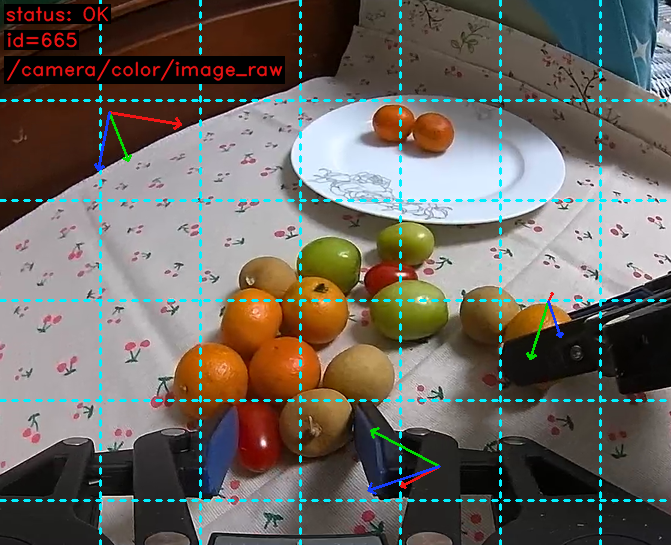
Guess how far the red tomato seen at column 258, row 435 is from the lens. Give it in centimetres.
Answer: The distance between the lens and the red tomato seen at column 258, row 435 is 15.9 cm.
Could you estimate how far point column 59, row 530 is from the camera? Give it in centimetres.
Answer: Measured from the camera, point column 59, row 530 is 5.2 cm away.
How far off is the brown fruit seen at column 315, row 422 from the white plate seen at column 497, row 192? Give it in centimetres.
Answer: The white plate seen at column 497, row 192 and the brown fruit seen at column 315, row 422 are 21.0 cm apart.
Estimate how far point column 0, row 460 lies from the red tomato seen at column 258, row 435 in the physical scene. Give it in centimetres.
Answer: Measured in 3D, the distance from the red tomato seen at column 258, row 435 to point column 0, row 460 is 14.3 cm.
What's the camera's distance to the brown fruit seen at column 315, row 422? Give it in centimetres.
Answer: The camera sees the brown fruit seen at column 315, row 422 at a depth of 15.5 cm.
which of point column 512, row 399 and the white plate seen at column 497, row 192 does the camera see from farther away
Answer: Comparing how far point column 512, row 399 and the white plate seen at column 497, row 192 are from the camera, the farther is the white plate seen at column 497, row 192.
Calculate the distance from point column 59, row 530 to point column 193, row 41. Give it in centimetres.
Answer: Going straight from point column 59, row 530 to point column 193, row 41 covers 42.7 cm.
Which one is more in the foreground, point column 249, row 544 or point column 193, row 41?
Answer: Looking at point column 249, row 544 and point column 193, row 41, the camera sits closer to point column 249, row 544.
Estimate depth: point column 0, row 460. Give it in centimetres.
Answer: The range from the camera to point column 0, row 460 is 16.4 cm.
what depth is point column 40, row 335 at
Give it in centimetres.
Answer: The depth of point column 40, row 335 is 22.7 cm.
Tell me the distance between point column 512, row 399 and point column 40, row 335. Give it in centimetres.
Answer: Measured point to point, point column 512, row 399 and point column 40, row 335 are 26.2 cm apart.
